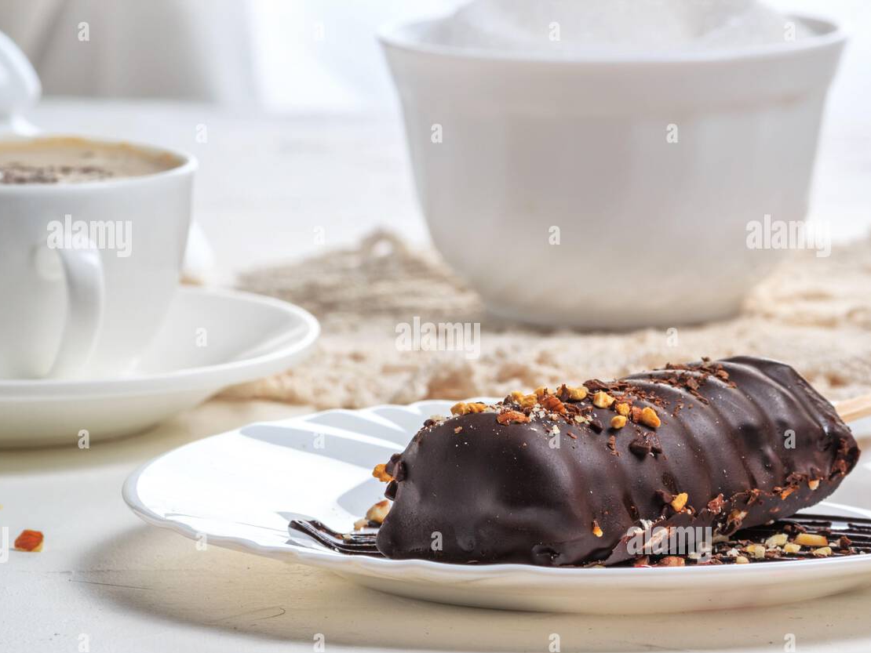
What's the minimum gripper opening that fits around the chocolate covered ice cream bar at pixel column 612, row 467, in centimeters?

3.5

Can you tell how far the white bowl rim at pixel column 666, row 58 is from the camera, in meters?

0.617

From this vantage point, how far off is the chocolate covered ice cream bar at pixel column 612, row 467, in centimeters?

43.3

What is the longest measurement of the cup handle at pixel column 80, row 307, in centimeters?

3.3

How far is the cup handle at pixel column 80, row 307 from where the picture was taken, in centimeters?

53.0

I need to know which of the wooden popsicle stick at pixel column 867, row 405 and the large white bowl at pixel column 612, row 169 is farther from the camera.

large white bowl

